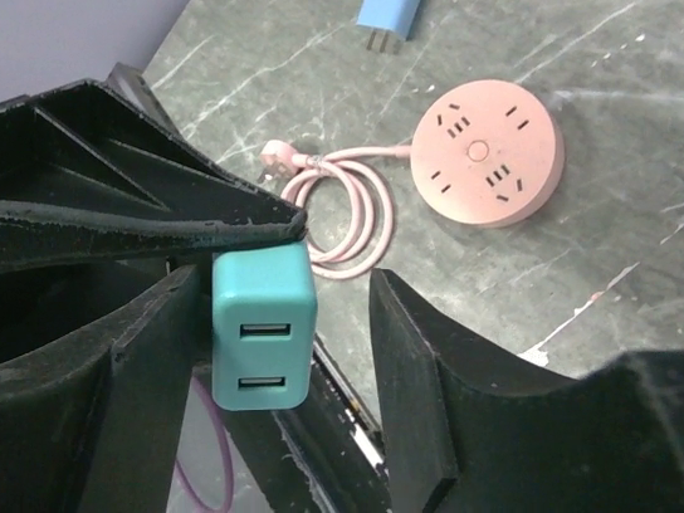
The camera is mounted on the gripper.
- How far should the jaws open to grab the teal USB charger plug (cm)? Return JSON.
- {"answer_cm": 2.5}
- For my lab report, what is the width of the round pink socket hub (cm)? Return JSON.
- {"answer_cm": 10.2}
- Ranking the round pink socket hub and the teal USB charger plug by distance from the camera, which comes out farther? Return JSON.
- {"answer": "round pink socket hub"}
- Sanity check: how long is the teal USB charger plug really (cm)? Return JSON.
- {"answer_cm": 4.3}
